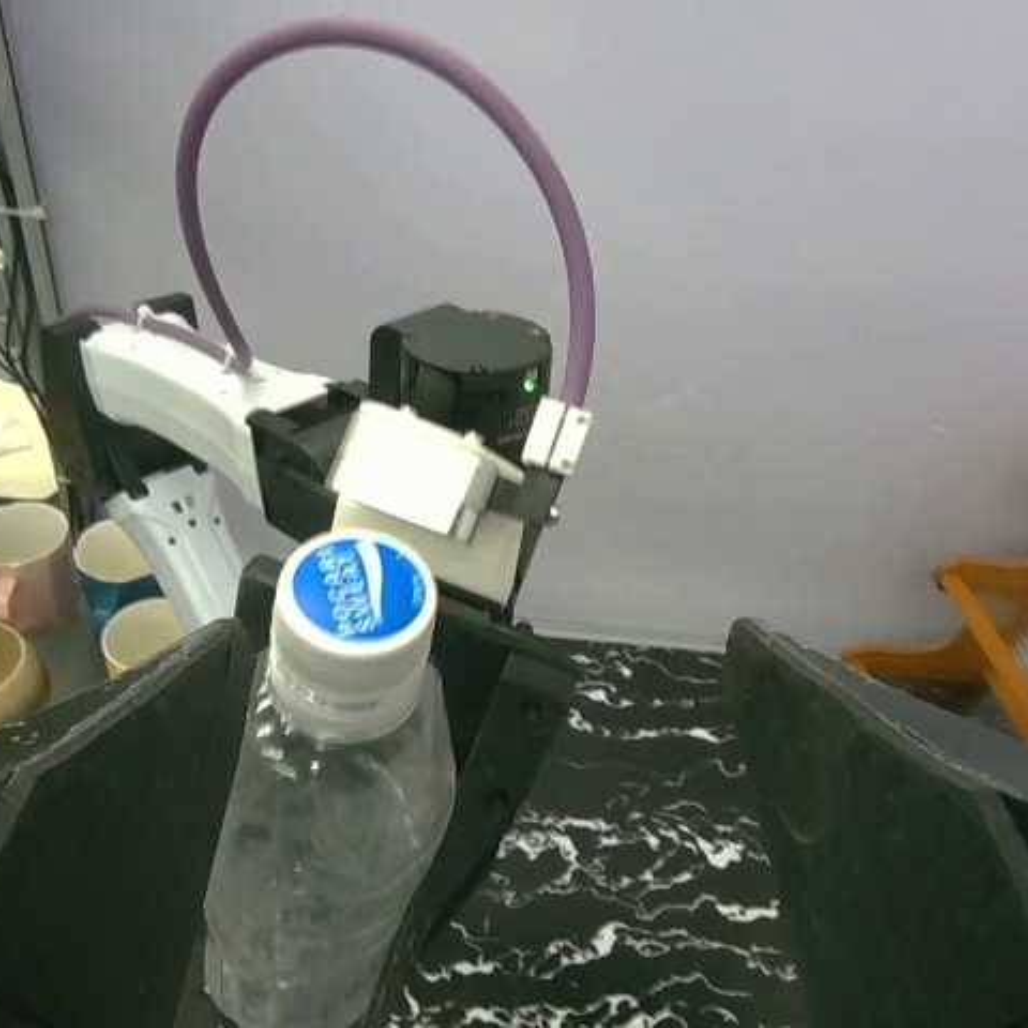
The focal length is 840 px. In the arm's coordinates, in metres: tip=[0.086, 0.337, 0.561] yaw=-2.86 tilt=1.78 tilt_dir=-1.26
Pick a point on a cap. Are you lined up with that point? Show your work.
Cap: at (356, 605)
Spot straight below the gripper: (438, 826)
Offset right in the image ≈ -0.022 m
Offset up in the image ≈ 0.005 m
Image right, in the arm's axes = (cos(yaw), sin(yaw)) = (cos(-2.86), sin(-2.86)) = (-0.961, -0.278)
Image up, in the arm's axes = (-sin(yaw), cos(yaw)) = (0.278, -0.961)
Move = offset right · image right + offset up · image up = -0.022 · (-0.961, -0.278) + 0.005 · (0.278, -0.961) = (0.023, 0.001) m
Target = tip + move = (0.086, 0.337) + (0.023, 0.001) = (0.109, 0.338) m
Distance to move = √(0.023² + 0.001²) = 0.023 m
Lined up (within 0.02 m)? 0.023 ≥ 0.02, so no
